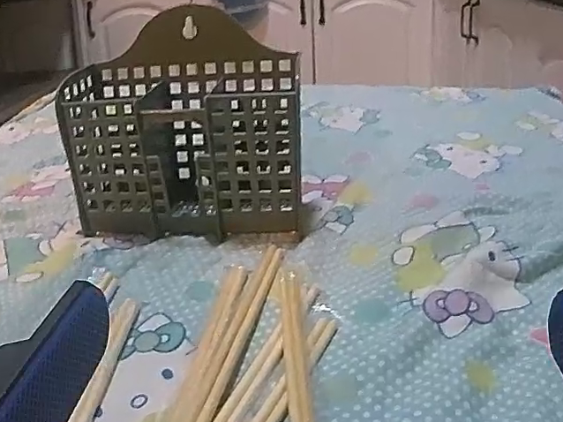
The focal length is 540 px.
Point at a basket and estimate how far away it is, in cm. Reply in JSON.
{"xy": [180, 135], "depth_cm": 39.0}
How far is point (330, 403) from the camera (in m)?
0.233
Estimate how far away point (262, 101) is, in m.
0.361
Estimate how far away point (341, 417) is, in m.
0.224
